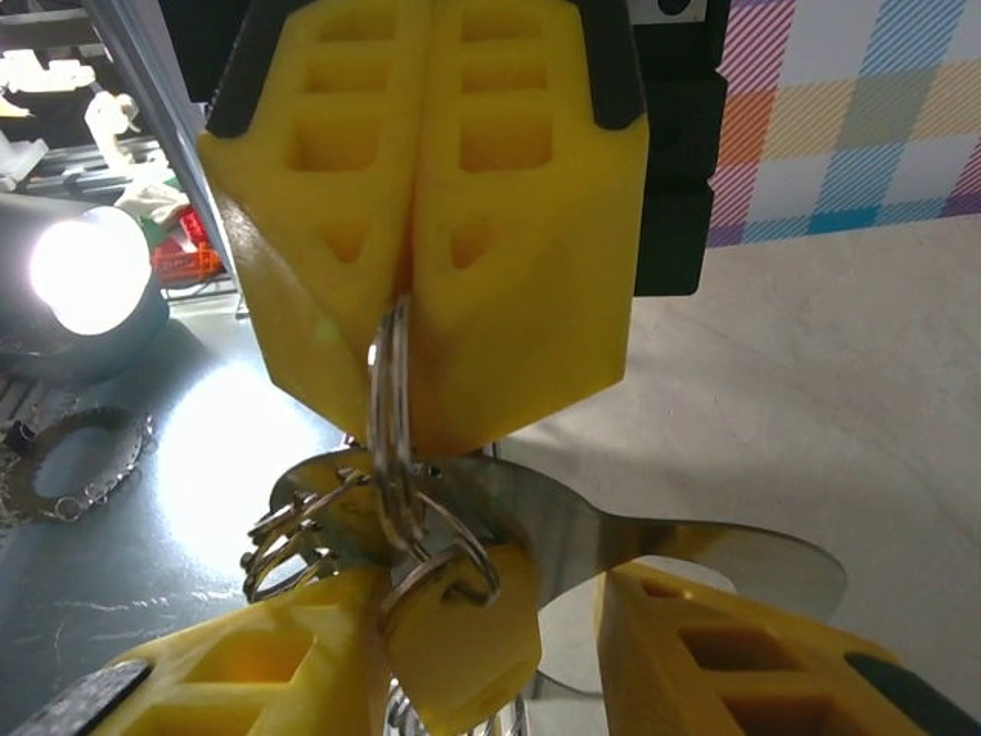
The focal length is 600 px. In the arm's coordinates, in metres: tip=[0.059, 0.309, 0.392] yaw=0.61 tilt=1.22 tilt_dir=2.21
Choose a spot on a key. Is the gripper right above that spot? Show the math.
Key: at (457, 635)
Going straight down, the gripper lands at: (493, 597)
Error right in the image ≈ -0.004 m
Error up in the image ≈ -0.008 m
Image right, in the arm's axes = (cos(yaw), sin(yaw)) = (cos(0.61), sin(0.61)) = (0.820, 0.573)
Image up, in the arm's axes = (-sin(yaw), cos(yaw)) = (-0.573, 0.820)
Move = error right · image right + error up · image up = -0.004 · (0.820, 0.573) + (-0.008) · (-0.573, 0.820) = (0.001, -0.009) m
New position = tip + move = (0.059, 0.309) + (0.001, -0.009) = (0.060, 0.300) m
Length of the move = √(0.001² + (-0.009)²) = 0.009 m
Lined up (within 0.02 m)? 0.009 < 0.02, so yes
